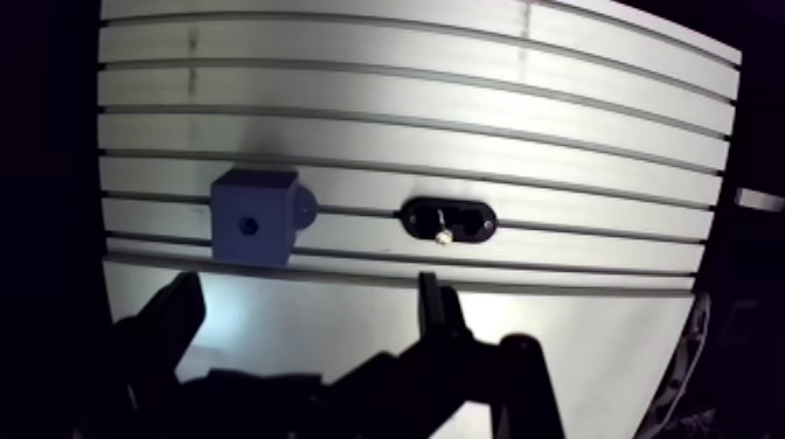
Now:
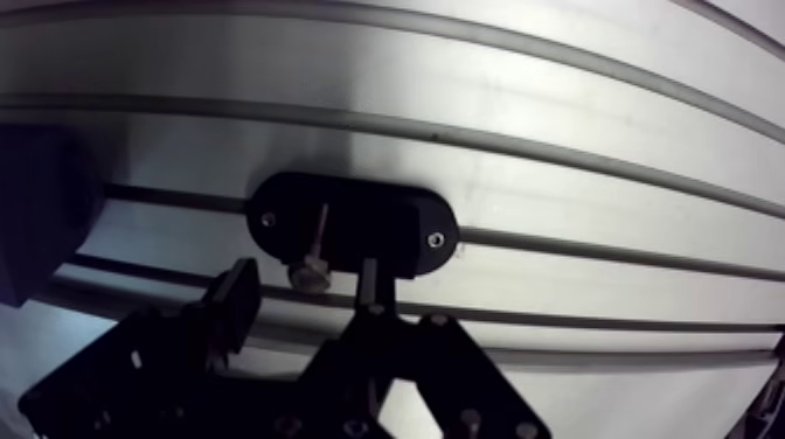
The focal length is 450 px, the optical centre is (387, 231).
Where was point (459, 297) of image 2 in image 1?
[498, 255]
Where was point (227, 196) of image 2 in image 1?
[390, 209]
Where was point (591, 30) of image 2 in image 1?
[550, 125]
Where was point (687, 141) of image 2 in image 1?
[602, 170]
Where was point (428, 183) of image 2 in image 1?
[483, 200]
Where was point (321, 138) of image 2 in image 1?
[436, 181]
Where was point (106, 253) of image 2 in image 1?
[310, 245]
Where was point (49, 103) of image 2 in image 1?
[281, 160]
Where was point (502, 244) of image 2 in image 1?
[517, 227]
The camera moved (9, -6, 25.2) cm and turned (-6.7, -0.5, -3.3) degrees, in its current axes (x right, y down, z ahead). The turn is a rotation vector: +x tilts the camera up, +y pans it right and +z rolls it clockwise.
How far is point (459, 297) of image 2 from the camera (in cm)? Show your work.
In image 1: (498, 255)
Lens distortion: small
Corrected for the turn = (498, 255) rotated by (6.7, 0.5, 3.3) degrees = (502, 209)
Disparity in y = 209 - 297 = -88 px
Pixels from centre = 209 - 231 = -22 px
Depth = (focal length * move down - pixels from centre * move ahead) / disparity = (450 * (-6) - (-22) * 25.2) / (-88) = (-2700 - (-554.4)) / (-88) = -2145.6 / (-88) = 24.4 cm
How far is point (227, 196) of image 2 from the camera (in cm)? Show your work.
In image 1: (390, 209)
Lens distortion: too large to triangulate
Estimated depth ≈ 21.6 cm
